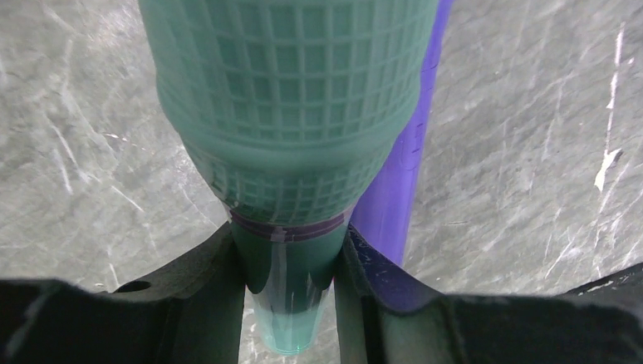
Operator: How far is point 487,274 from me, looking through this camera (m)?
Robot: 0.27 m
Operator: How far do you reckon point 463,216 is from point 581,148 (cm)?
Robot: 8 cm
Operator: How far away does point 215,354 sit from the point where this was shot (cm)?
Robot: 8 cm
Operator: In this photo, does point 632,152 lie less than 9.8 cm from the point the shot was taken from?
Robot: No
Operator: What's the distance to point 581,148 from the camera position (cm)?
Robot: 23 cm
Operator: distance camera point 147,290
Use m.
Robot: 0.07 m
